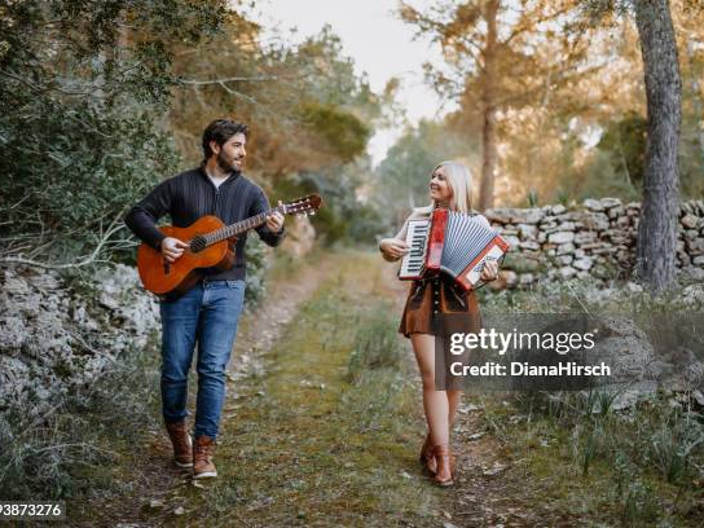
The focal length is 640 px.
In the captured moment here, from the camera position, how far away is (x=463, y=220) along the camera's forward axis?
4323mm

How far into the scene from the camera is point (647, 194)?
368 inches

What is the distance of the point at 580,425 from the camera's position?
4739mm

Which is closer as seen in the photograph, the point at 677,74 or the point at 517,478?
the point at 517,478

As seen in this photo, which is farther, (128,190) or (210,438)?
(128,190)

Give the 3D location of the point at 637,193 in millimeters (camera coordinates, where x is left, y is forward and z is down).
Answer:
(-6584, 14624, -1627)

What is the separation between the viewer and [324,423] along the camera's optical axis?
5.51 meters

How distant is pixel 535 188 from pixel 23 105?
1572 centimetres

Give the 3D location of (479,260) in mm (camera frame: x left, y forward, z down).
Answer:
(-849, 4239, -22)

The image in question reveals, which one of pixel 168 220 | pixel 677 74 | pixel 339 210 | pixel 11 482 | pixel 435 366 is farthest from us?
pixel 339 210

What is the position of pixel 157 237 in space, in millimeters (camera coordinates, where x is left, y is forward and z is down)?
(1290, 4259, -176)

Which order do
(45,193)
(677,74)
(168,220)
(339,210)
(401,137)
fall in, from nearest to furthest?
(45,193) < (168,220) < (677,74) < (339,210) < (401,137)

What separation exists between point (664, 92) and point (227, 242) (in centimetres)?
740

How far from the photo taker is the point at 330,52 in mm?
10508

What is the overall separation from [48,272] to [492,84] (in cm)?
1130

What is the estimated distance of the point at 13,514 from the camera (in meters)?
3.42

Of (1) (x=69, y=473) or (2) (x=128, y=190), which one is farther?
(2) (x=128, y=190)

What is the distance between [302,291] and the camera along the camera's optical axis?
13819mm

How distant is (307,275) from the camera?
16477 mm

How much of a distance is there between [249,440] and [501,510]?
2.10 metres

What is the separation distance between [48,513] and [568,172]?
59.0 feet

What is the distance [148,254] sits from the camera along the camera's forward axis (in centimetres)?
441

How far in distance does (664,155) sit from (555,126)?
10989 millimetres
